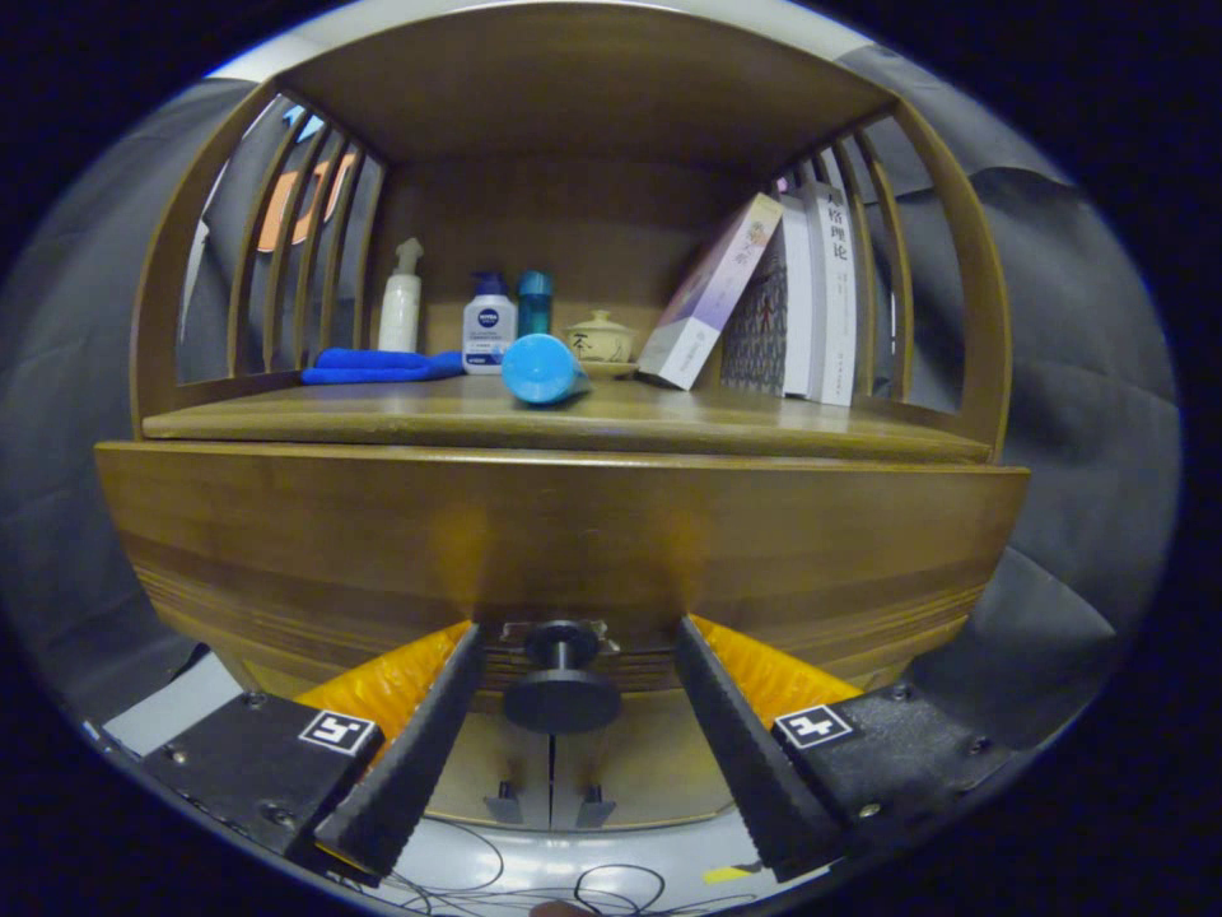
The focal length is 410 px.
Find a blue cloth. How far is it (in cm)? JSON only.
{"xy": [344, 367], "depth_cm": 32.6}
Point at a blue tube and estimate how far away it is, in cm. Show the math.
Location: (542, 371)
Edge pixels: (504, 383), (574, 356)
Span in the image = √((574 − 504)² + (383 − 356)²) = 75 px
Actual span ≈ 3.2 cm
Depth = focal length × actual span / span in the image = 410 × 3.2 / 75 = 17.5 cm
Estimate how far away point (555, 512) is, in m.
0.13
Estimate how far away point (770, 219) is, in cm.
27.8
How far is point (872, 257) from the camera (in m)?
0.25
